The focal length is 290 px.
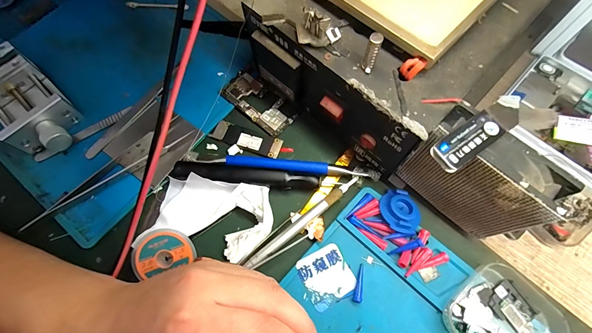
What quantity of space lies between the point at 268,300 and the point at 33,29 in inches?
14.89

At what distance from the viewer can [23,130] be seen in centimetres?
24.5

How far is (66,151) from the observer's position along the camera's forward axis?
10.47 inches

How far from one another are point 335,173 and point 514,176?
12.5 cm

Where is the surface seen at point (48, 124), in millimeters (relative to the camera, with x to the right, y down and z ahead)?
(-215, -37, 256)

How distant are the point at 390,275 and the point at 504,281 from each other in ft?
0.27

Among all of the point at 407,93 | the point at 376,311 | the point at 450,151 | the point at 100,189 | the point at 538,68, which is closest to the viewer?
the point at 450,151

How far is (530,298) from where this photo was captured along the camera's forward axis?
208mm

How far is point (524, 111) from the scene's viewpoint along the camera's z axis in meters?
0.27

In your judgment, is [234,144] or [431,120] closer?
[431,120]

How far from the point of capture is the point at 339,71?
193 millimetres

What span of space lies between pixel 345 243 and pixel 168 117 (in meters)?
0.16

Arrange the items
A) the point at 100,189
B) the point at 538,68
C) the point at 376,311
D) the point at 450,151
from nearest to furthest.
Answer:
the point at 450,151, the point at 376,311, the point at 100,189, the point at 538,68

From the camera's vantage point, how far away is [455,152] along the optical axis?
164 mm

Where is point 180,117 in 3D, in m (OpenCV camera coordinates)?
(-0.107, -0.045, 0.272)

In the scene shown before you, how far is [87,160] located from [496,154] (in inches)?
12.45

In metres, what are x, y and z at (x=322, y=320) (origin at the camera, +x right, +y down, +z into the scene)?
(0.019, 0.112, 0.215)

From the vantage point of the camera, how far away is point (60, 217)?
9.72 inches

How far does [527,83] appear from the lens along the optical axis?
284 mm

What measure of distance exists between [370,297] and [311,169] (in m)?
0.11

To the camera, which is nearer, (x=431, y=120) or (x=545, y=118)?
(x=431, y=120)

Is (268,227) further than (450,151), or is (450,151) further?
(268,227)

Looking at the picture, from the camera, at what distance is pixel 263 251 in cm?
23.0
